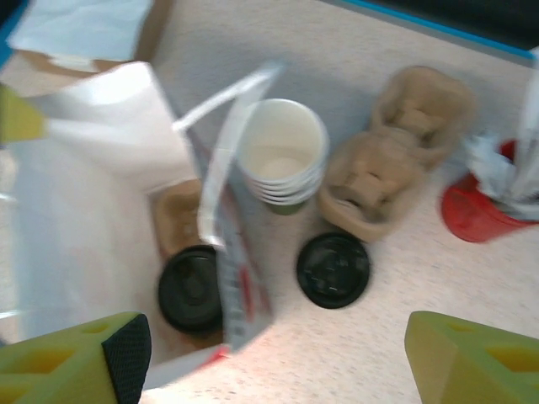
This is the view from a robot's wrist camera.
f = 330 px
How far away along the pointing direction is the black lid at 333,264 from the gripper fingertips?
Only counting the approach direction, the black lid at 333,264 is forward of the fingertip plane by 25.8 cm.
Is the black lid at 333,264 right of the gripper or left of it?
In the photo, the black lid at 333,264 is found to the right of the gripper.
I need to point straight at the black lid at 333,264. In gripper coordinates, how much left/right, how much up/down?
The sideways and vertical offset from the gripper's axis to the black lid at 333,264 is 7.4 cm right and 16.8 cm down.
